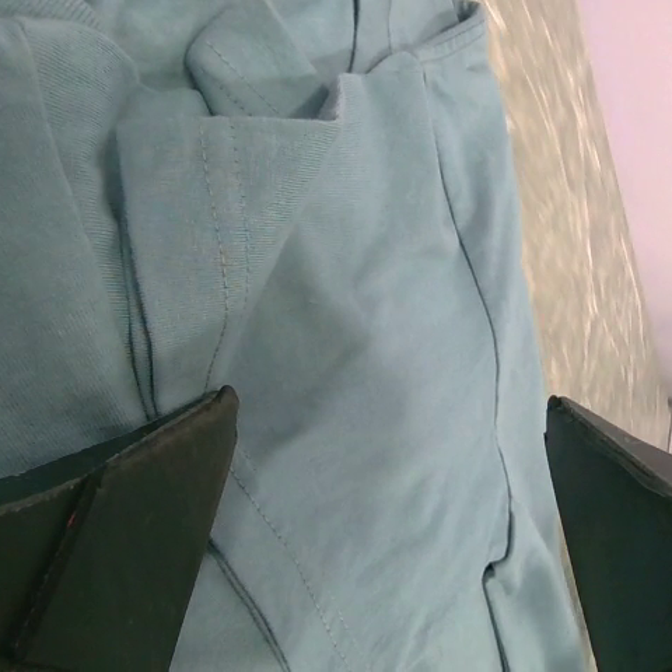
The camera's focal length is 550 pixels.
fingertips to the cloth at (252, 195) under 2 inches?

no

